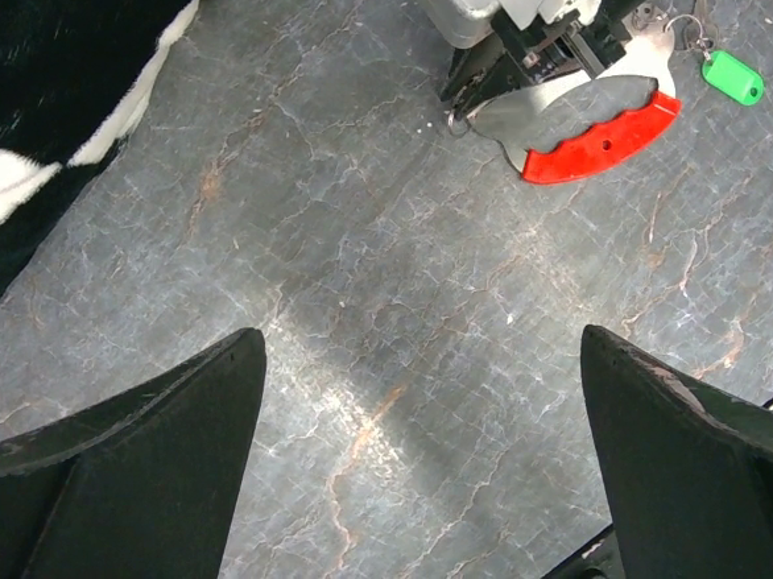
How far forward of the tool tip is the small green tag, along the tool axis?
253 mm.
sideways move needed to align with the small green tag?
206 mm right.
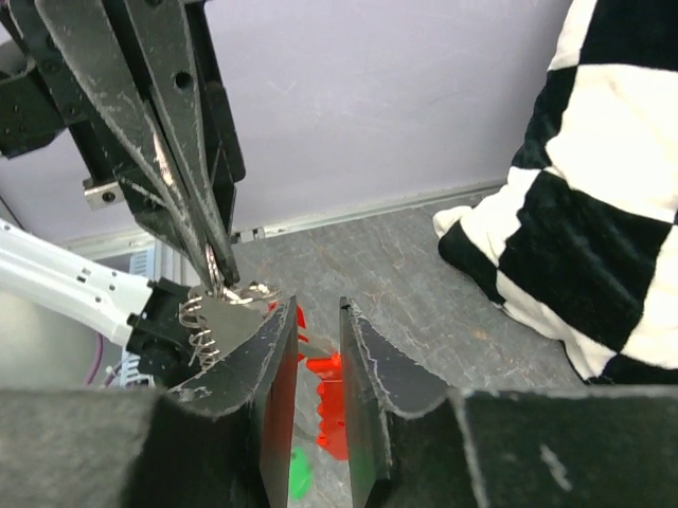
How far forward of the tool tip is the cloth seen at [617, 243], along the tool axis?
225 mm.
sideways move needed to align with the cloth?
306 mm right.
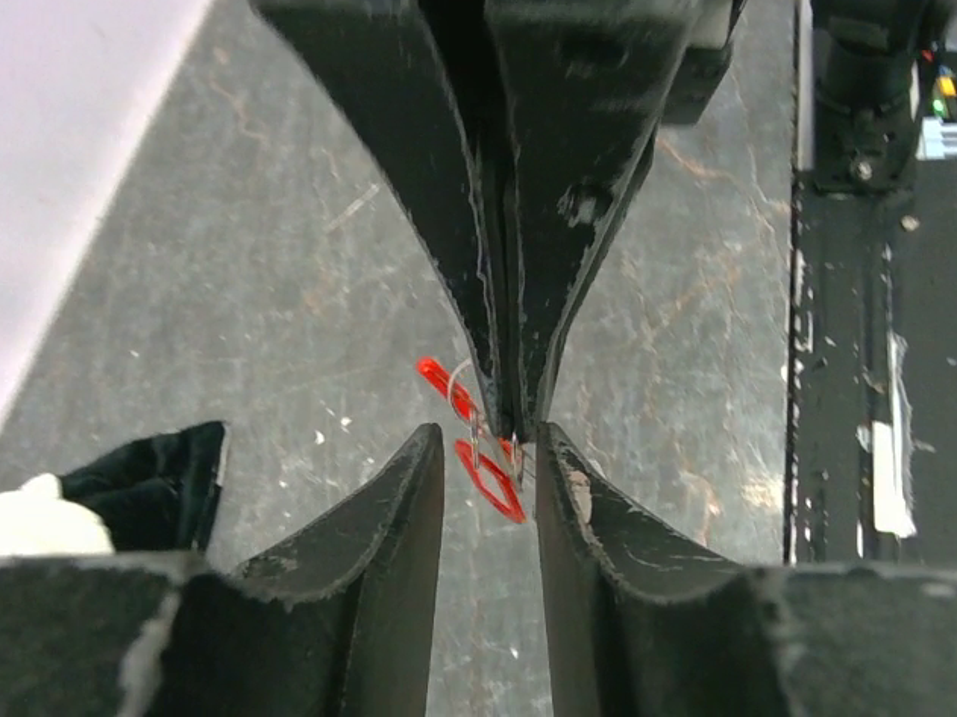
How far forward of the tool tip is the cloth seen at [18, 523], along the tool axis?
112 mm.
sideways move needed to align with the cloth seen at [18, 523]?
319 mm left.
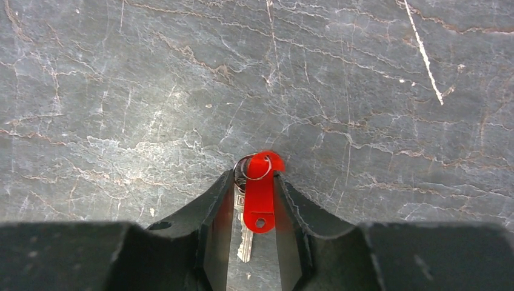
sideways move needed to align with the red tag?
3 mm right.
